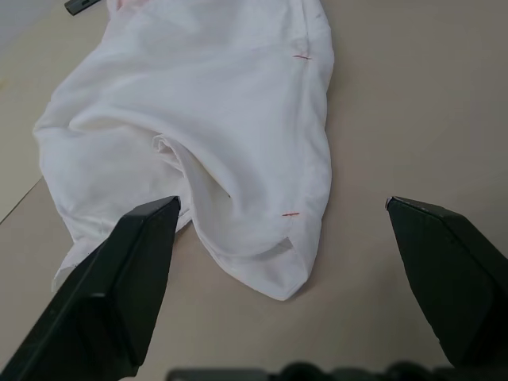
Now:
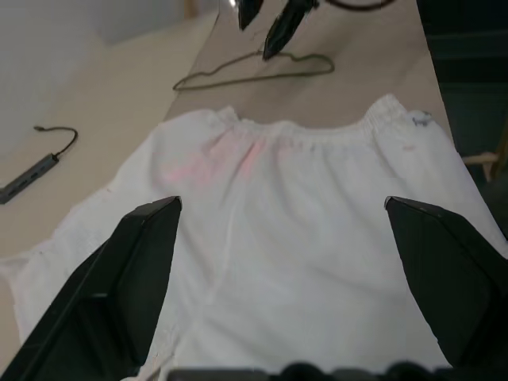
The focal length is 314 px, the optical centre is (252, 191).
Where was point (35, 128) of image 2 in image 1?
out of view
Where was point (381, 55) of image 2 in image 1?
out of view
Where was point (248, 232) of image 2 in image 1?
[315, 64]
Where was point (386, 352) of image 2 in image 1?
hidden
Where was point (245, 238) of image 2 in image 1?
[310, 69]
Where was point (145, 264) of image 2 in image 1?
on the gripper
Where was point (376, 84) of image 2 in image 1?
out of view
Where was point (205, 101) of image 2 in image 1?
out of view
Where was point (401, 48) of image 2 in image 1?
out of view
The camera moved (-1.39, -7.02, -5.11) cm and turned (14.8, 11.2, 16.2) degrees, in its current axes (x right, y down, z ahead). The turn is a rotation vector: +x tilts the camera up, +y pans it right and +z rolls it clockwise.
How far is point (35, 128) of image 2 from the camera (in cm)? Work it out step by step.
In image 1: out of view, so can't triangulate
Depth ≈ 66.8 cm
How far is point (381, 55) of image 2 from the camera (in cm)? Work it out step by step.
In image 1: out of view, so can't triangulate
Depth ≈ 39.3 cm
